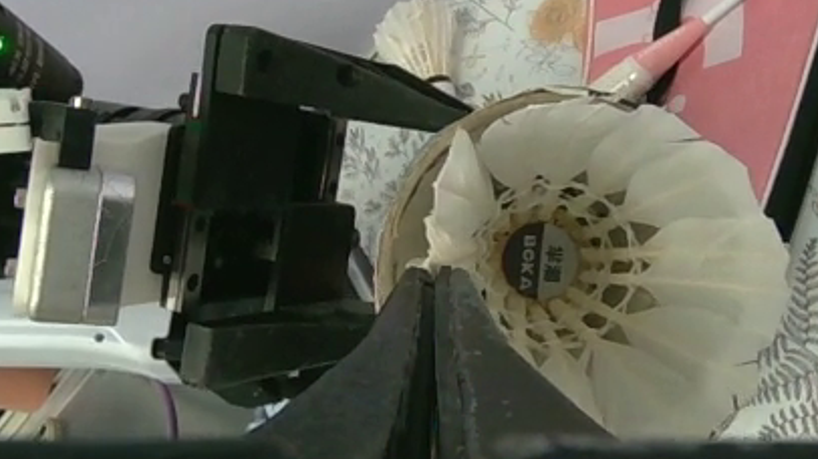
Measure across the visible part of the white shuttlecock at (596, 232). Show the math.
Actual size ≈ 7.1 cm
Edges: (475, 131), (756, 366)
Size in pixels = √((756 − 475)² + (366 − 131)²) = 366 px
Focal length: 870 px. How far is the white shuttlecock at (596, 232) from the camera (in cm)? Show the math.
Distance = focal length × actual size ÷ size in pixels = 870 × 7.1 ÷ 366 = 16.9 cm
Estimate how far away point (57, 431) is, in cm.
87.0
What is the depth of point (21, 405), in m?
0.888
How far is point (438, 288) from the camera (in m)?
0.131
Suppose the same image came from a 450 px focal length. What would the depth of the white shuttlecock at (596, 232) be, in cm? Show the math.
Distance = focal length × actual size ÷ size in pixels = 450 × 7.1 ÷ 366 = 8.7 cm
